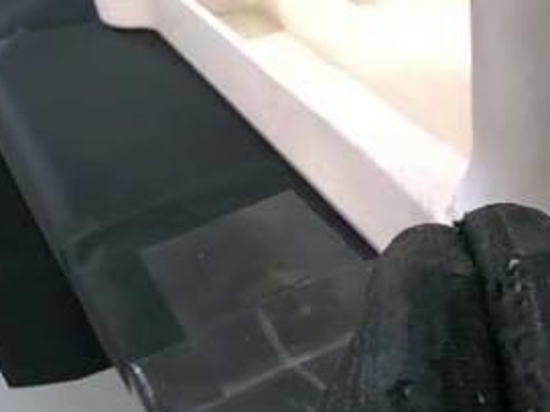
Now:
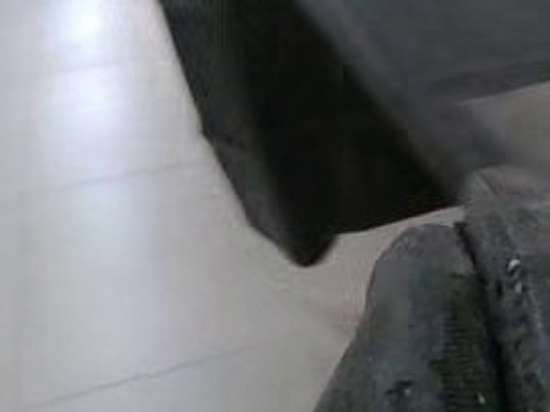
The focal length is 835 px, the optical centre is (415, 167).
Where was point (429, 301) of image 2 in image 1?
on the gripper
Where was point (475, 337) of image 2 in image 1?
on the gripper
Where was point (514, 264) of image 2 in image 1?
on the gripper
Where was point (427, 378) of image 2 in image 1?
on the gripper
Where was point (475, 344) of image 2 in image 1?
on the gripper
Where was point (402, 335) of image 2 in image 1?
on the gripper
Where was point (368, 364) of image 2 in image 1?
on the gripper
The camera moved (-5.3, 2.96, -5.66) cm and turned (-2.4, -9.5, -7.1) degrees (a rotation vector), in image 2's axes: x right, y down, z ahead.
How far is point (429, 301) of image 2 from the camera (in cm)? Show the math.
Match in image 1: it moves with the camera, so can't triangulate
Estimated depth ≈ 7.3 cm
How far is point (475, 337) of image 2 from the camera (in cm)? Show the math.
Match in image 1: it moves with the camera, so can't triangulate
Estimated depth ≈ 7.1 cm
